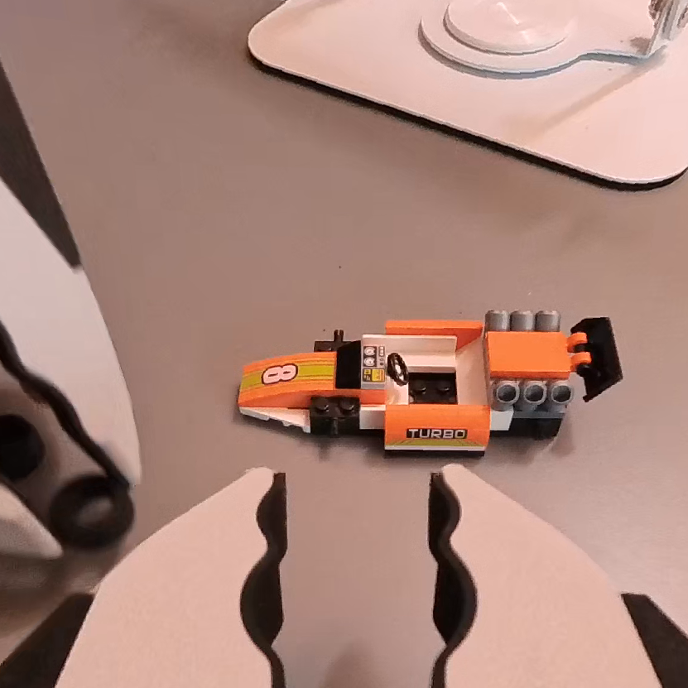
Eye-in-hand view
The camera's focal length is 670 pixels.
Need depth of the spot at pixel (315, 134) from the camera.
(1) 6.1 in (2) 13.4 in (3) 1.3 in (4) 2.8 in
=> (2)
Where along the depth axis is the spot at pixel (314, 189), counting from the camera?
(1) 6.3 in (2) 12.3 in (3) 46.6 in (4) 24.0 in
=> (2)
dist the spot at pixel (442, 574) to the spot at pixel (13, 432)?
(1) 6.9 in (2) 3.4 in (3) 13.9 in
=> (1)
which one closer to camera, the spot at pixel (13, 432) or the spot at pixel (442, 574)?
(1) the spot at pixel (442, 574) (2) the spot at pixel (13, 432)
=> (1)
